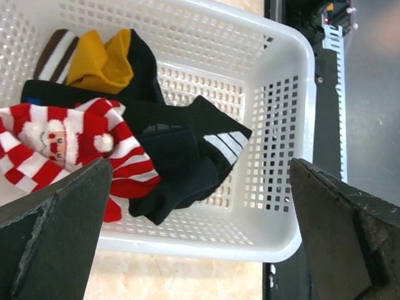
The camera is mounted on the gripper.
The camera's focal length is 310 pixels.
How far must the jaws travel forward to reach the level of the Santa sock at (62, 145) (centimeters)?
Approximately 9.4 cm.
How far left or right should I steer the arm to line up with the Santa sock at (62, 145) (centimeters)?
Roughly 12.9 cm to the left.
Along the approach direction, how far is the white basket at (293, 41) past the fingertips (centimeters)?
Estimated 23.7 cm.
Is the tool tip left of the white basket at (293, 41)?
yes
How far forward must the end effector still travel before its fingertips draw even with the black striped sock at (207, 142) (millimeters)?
Roughly 140 mm.
